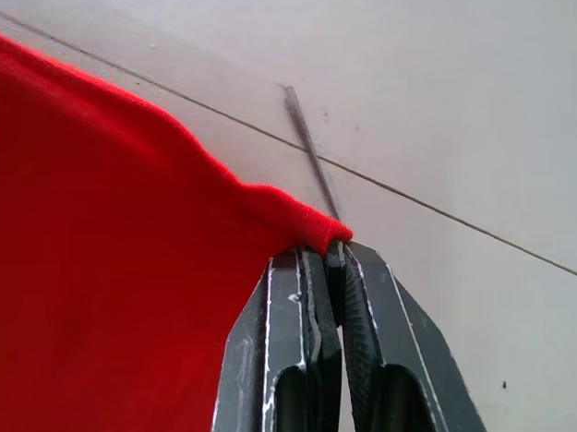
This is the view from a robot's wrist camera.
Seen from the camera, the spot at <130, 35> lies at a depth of 13 centimetres.
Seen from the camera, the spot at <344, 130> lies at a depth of 16 centimetres.
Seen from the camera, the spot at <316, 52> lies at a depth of 16 centimetres.
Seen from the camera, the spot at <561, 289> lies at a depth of 18 centimetres.
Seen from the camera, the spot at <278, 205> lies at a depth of 10 centimetres.
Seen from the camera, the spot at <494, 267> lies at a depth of 17 centimetres.
